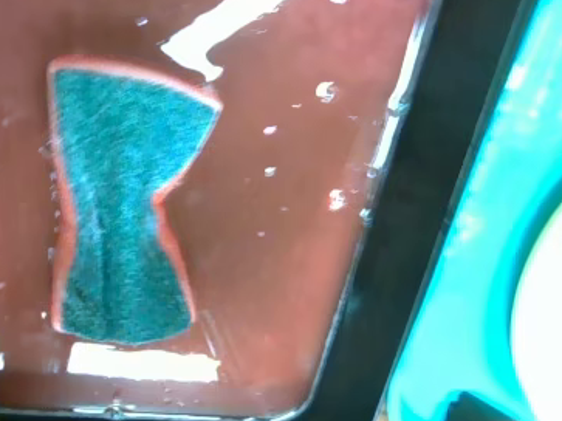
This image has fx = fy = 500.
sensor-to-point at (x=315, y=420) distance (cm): 23
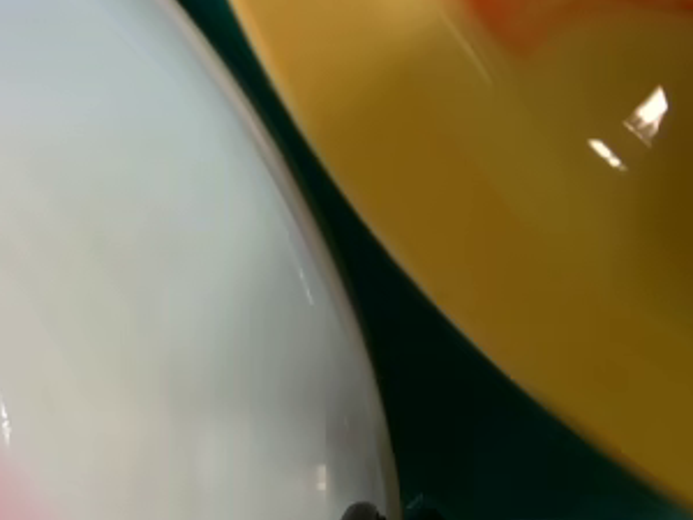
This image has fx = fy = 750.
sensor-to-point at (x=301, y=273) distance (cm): 10
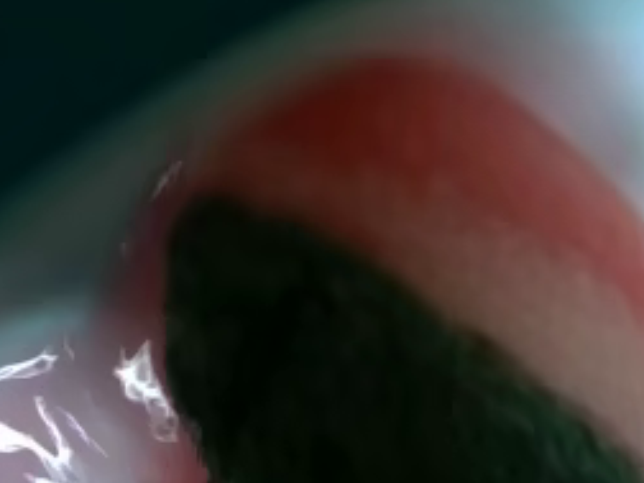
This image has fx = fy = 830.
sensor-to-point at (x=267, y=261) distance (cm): 8
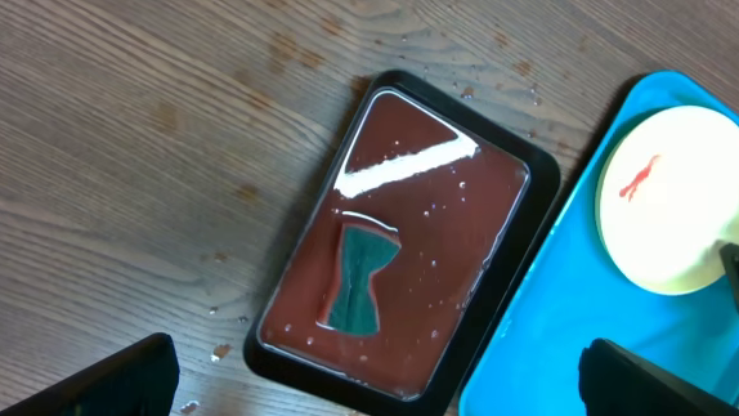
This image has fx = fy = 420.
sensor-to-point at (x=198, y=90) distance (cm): 34
